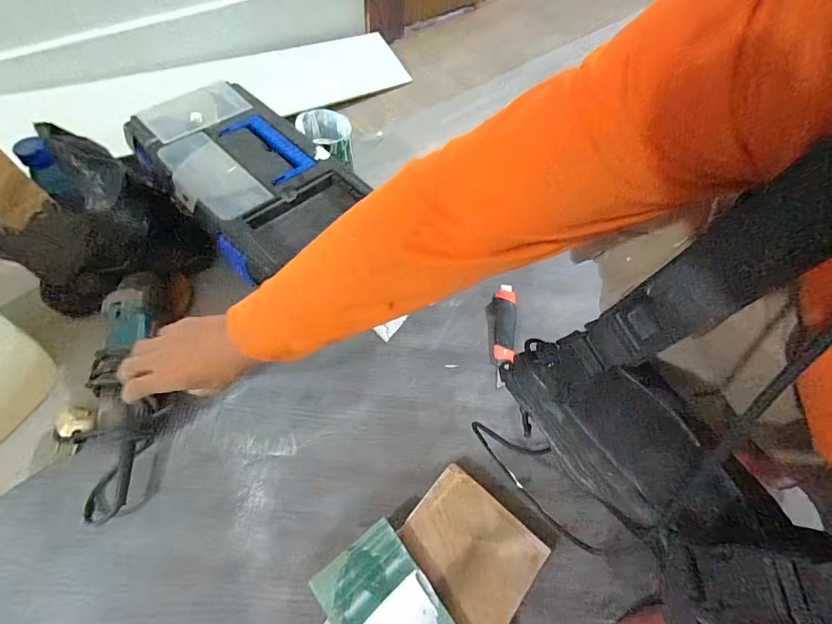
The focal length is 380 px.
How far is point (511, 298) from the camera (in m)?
0.607
